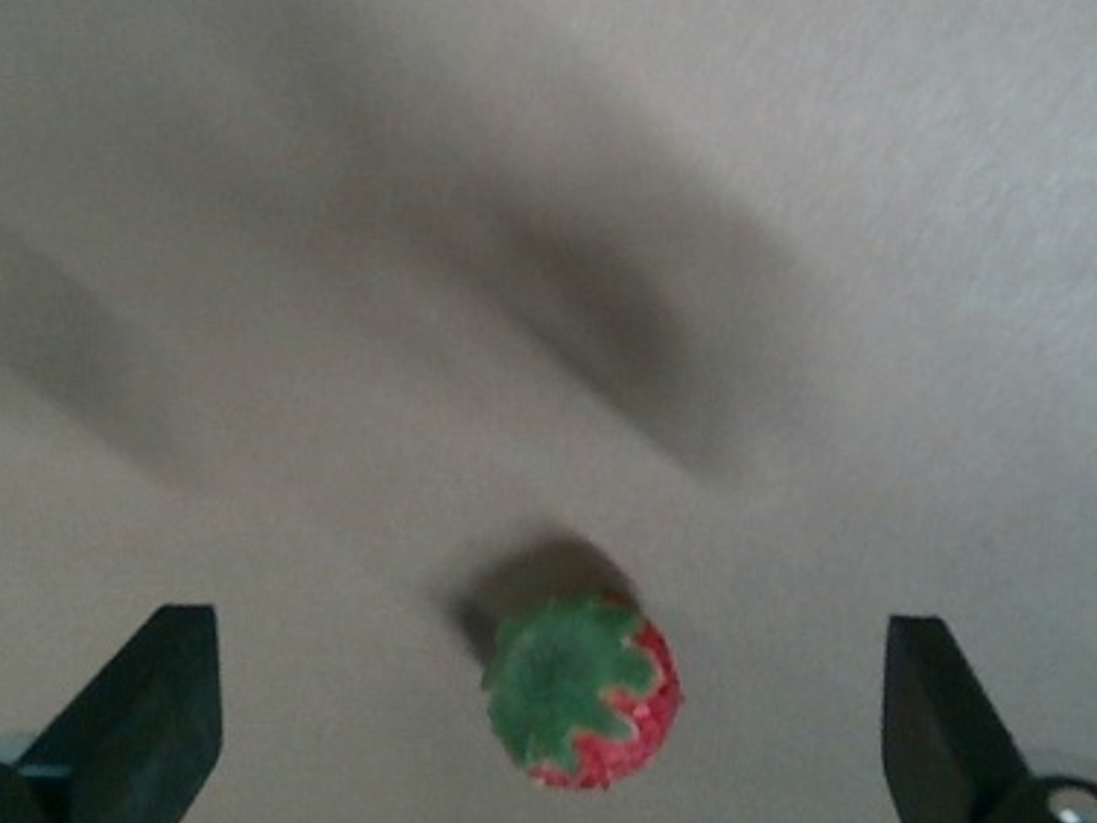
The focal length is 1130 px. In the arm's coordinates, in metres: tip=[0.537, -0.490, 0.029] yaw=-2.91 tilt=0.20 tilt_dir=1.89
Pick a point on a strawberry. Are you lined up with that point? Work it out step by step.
Strawberry: at (582, 696)
Going straight down, the gripper lands at: (561, 564)
Error right in the picture ≈ 0.003 m
Error up in the picture ≈ -0.016 m
Picture right, in the arm's axes = (cos(yaw), sin(yaw)) = (cos(-2.91), sin(-2.91)) = (-0.973, -0.230)
Picture up, in the arm's axes = (-sin(yaw), cos(yaw)) = (0.230, -0.973)
Move = error right × picture right + error up × picture up = 0.003 × (-0.973, -0.230) + (-0.016) × (0.230, -0.973) = (-0.007, 0.015) m
Goal = tip + move = (0.537, -0.490) + (-0.007, 0.015) = (0.530, -0.475) m
Length of the move = √((-0.007)² + 0.015²) = 0.017 m
Lined up (within 0.02 m)? 0.017 < 0.02, so yes
